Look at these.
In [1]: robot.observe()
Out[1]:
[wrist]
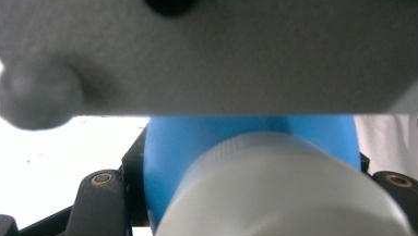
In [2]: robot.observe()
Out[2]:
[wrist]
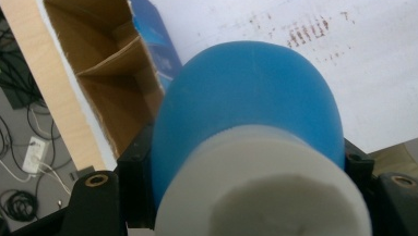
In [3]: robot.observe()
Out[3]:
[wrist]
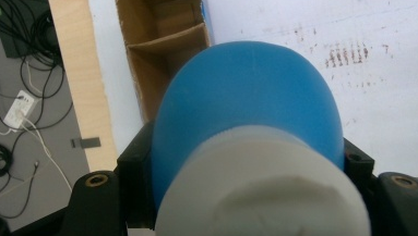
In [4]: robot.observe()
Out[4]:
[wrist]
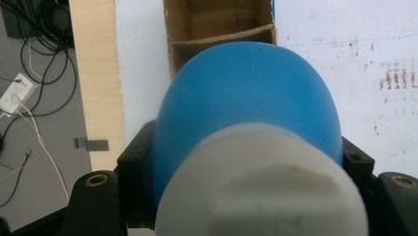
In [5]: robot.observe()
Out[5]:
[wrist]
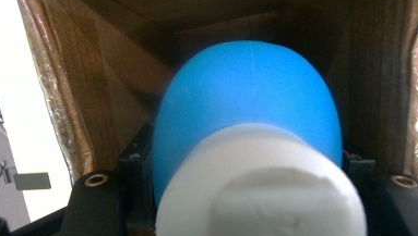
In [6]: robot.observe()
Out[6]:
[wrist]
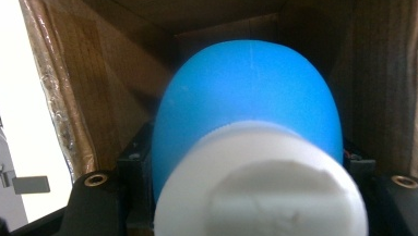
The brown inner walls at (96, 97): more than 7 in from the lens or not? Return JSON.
{"answer": false}

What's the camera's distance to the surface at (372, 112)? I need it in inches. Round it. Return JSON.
{"answer_in": 3}

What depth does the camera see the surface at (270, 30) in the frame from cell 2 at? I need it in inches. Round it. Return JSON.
{"answer_in": 16}

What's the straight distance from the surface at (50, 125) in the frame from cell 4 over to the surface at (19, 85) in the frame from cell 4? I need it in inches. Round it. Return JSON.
{"answer_in": 9}

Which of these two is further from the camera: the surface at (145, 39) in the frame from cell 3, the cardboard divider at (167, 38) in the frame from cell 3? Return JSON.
{"answer": "surface at (145, 39) in the frame from cell 3"}

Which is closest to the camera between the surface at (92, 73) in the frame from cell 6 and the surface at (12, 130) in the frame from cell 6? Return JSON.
{"answer": "surface at (92, 73) in the frame from cell 6"}

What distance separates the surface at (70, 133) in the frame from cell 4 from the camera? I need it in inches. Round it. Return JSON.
{"answer_in": 42}

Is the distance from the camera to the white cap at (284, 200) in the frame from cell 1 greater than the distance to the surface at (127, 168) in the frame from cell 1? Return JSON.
{"answer": false}

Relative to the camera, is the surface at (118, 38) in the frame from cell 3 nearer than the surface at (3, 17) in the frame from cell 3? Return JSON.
{"answer": true}

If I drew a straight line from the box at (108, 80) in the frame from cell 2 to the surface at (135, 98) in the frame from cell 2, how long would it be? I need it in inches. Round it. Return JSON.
{"answer_in": 3}

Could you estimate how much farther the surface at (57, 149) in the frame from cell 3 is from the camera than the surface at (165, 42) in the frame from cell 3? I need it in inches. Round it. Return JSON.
{"answer_in": 34}

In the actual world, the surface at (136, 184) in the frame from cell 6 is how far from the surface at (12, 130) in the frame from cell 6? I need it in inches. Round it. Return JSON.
{"answer_in": 11}

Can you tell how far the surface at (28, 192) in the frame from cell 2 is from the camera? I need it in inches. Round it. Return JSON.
{"answer_in": 49}

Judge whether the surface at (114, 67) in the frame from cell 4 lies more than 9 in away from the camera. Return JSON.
{"answer": true}

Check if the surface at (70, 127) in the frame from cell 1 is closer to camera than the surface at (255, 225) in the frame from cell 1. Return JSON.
{"answer": false}

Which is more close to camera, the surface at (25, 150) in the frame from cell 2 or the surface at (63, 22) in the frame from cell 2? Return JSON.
{"answer": "surface at (63, 22) in the frame from cell 2"}

